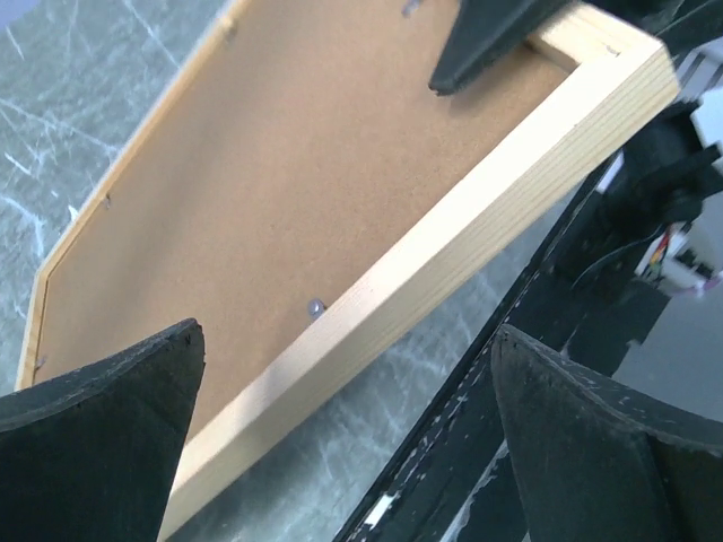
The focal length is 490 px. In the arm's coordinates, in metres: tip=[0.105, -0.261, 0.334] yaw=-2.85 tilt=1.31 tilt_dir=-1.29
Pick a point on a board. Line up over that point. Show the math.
Board: pixel (307, 183)
Going straight down, the gripper lands at: (347, 337)
Error right in the picture ≈ -0.020 m
Error up in the picture ≈ 0.080 m
Picture right, in the arm's axes = (cos(yaw), sin(yaw)) = (cos(-2.85), sin(-2.85)) = (-0.958, -0.287)
Picture up, in the arm's axes = (-sin(yaw), cos(yaw)) = (0.287, -0.958)
Move = error right × picture right + error up × picture up = -0.020 × (-0.958, -0.287) + 0.080 × (0.287, -0.958) = (0.042, -0.071) m
Goal = tip + move = (0.105, -0.261) + (0.042, -0.071) = (0.147, -0.332) m
Distance to move = √(0.042² + (-0.071)²) = 0.082 m
Lined up to begin with (within 0.02 m)? 0.082 ≥ 0.02, so no
